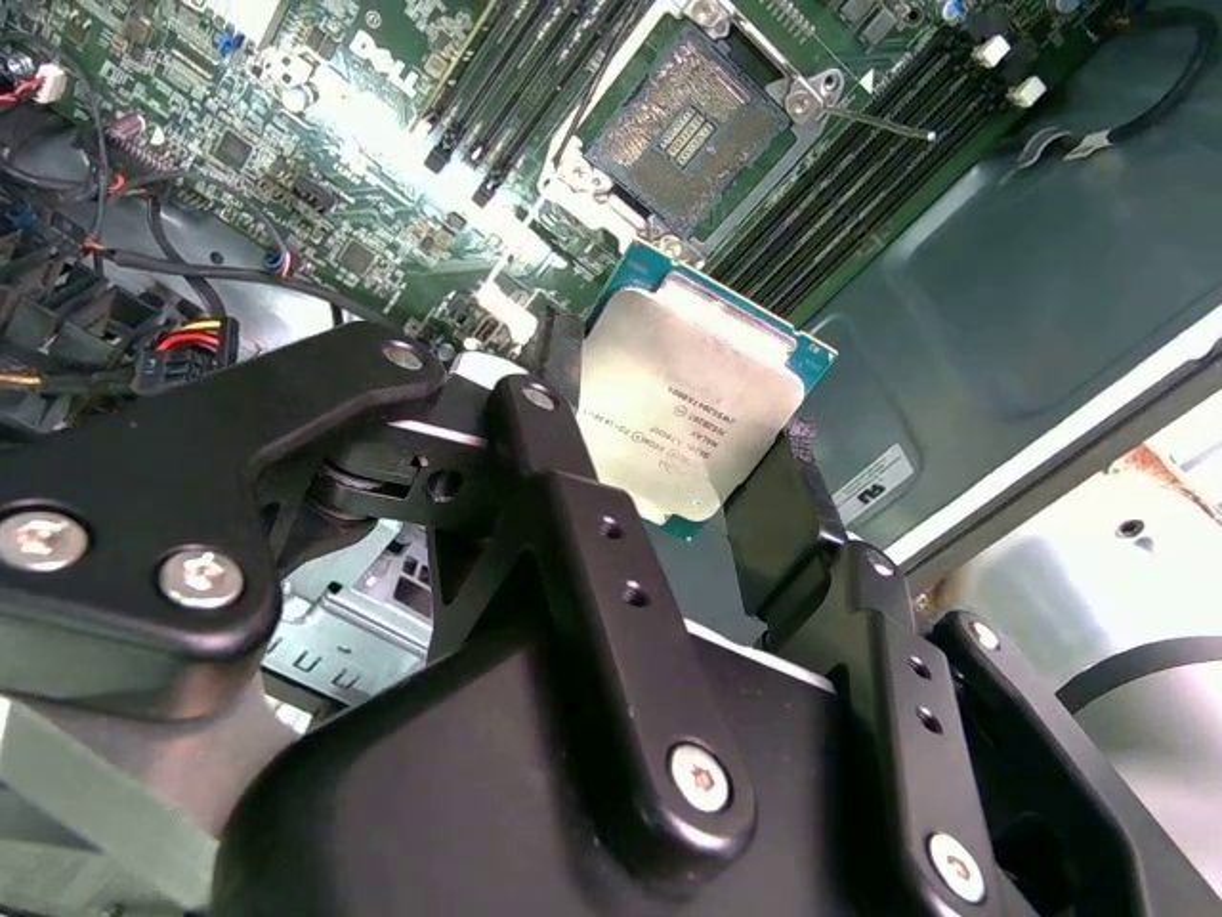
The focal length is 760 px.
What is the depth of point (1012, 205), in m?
0.258
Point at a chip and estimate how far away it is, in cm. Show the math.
Location: (699, 392)
Edges: (582, 342), (766, 447)
Apparent size = √((766 - 582)² + (447 - 342)²) = 212 px
Real size ≈ 4.1 cm
Distance = focal length · real size / apparent size = 760 · 4.1 / 212 = 14.7 cm
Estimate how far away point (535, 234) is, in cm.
30.4
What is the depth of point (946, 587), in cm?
41.3
